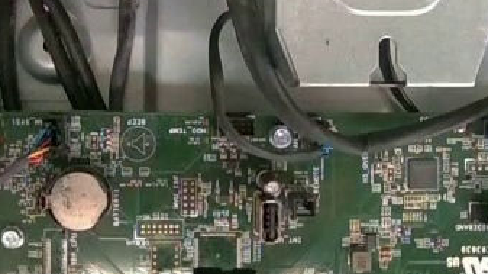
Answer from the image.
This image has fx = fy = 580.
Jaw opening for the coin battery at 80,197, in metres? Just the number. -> 0.020
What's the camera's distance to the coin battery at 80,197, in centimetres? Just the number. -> 19.6
